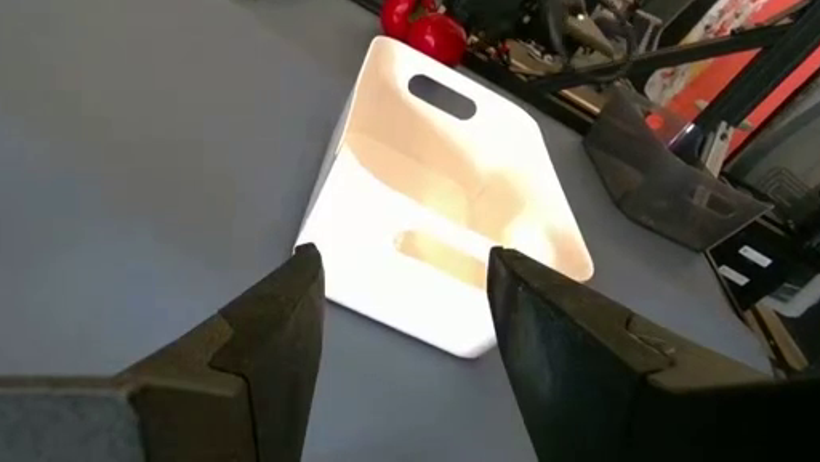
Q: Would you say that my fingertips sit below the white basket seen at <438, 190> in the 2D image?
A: Yes.
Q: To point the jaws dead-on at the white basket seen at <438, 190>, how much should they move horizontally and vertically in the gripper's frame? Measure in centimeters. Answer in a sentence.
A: Aligning the claw with the white basket seen at <438, 190> in the end effector's frame takes 4.7 centimeters to the right and 8.8 centimeters down.
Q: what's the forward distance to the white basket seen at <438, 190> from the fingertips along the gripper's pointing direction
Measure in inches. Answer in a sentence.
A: In the pointing direction, the distance still to close between the jaws and the white basket seen at <438, 190> is 10.8 inches.
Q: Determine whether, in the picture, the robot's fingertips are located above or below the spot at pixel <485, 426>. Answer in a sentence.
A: The robot's fingertips appear above the spot at pixel <485, 426> in the picture.
